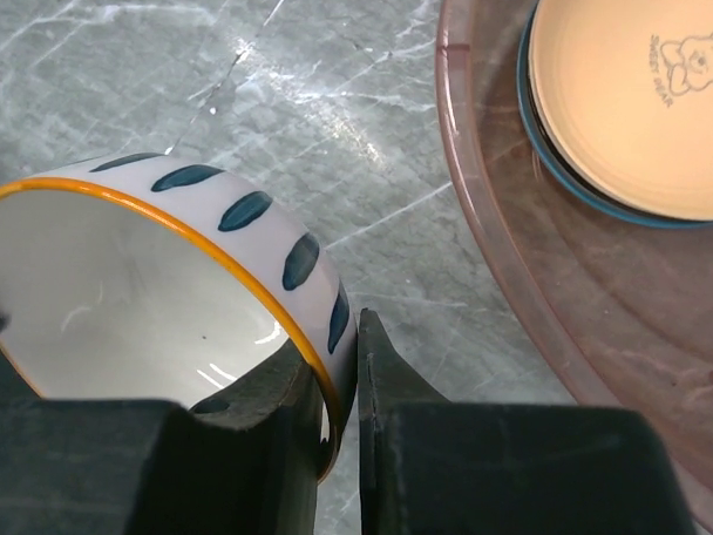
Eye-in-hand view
Query: how far apart pixel (651, 374) and pixel (457, 129)
Answer in inches.
Result: 10.1 inches
Query: Which has the lower depth value, pixel (32, 337) or pixel (457, 129)?
Result: Pixel (32, 337)
Query: Determine whether pixel (523, 306) is located at a distance greater than 20 inches from the camera.
Result: No
Query: Which is at a greater distance from the camera, pixel (638, 166) or pixel (355, 465)?
Result: Pixel (355, 465)
Query: Depth estimate for pixel (677, 237), please. Answer in inches.
Result: 12.5 inches
Query: Kindly provide the distance between pixel (355, 465) and pixel (523, 306). Answer in inches.
Result: 9.1 inches
Query: I'd like to know the distance between pixel (638, 166) and pixel (32, 337). Answer in inches.
Result: 12.6 inches
